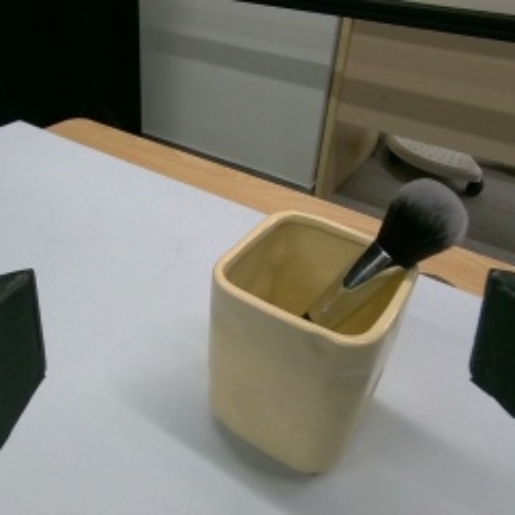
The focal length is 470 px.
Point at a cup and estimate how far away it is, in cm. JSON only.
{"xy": [305, 344], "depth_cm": 19.2}
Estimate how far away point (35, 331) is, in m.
0.082
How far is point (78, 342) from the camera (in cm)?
32.4
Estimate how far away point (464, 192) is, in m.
1.743
